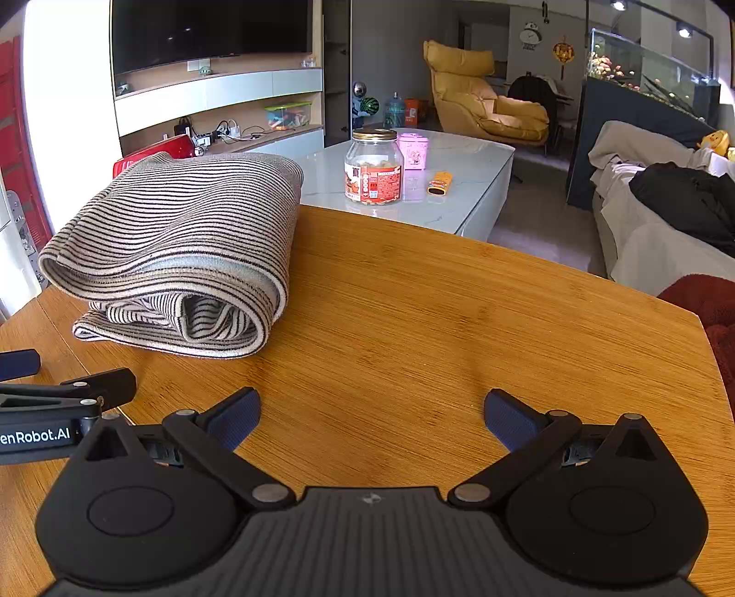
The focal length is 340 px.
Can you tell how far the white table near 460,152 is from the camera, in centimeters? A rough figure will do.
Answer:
109 cm.
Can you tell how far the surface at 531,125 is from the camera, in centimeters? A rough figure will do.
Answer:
184 cm.
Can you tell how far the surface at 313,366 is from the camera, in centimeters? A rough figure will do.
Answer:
18 cm.
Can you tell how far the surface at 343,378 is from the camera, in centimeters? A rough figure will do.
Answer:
17 cm.
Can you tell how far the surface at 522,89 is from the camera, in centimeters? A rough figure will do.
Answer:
270 cm.
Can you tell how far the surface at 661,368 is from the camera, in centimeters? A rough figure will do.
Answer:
17 cm.
